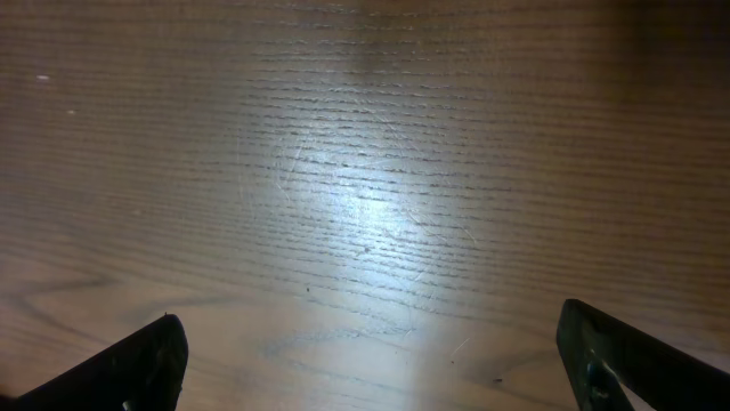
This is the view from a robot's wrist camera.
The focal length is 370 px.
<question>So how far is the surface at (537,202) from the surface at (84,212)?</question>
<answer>24.2 centimeters</answer>
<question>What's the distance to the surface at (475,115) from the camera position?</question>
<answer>14.6 centimeters</answer>
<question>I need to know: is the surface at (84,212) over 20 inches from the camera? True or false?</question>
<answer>False</answer>
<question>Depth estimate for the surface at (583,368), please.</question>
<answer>8.2 centimeters</answer>
